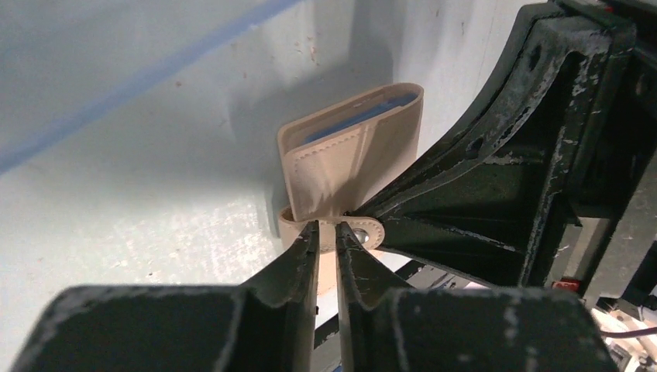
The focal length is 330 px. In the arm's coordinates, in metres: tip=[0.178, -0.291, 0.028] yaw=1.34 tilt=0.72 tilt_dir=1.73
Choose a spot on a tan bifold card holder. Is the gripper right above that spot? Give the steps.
Tan bifold card holder: pixel (348, 147)
Spot straight below the gripper: (298, 204)
Error right in the picture ≈ 0.015 m
Error up in the picture ≈ 0.033 m
Picture right, in the arm's axes = (cos(yaw), sin(yaw)) = (cos(1.34), sin(1.34)) = (0.229, 0.973)
Picture up, in the arm's axes = (-sin(yaw), cos(yaw)) = (-0.973, 0.229)
Move = error right · picture right + error up · picture up = 0.015 · (0.229, 0.973) + 0.033 · (-0.973, 0.229) = (-0.029, 0.022) m
New position = tip + move = (0.178, -0.291) + (-0.029, 0.022) = (0.149, -0.269) m
Distance to move = √((-0.029)² + 0.022²) = 0.036 m
Lined up (within 0.02 m)? 0.036 ≥ 0.02, so no
